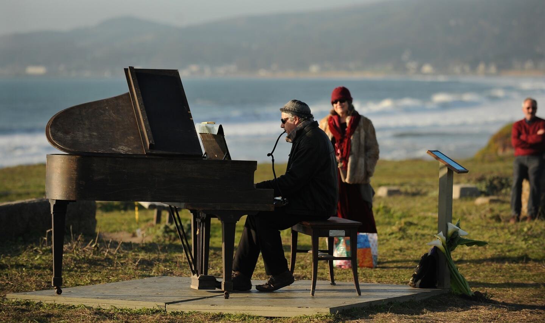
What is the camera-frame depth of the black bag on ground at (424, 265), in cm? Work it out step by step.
Edges: (432, 247), (432, 288)
Real size across the line of sight ≈ 38.1 cm
Size in the image = 288 − 247 = 41 px
Focal length ≈ 1400 px
Distance = focal length × real size ÷ size in the image = 1400 × 38.1 ÷ 41 = 1301.0 cm
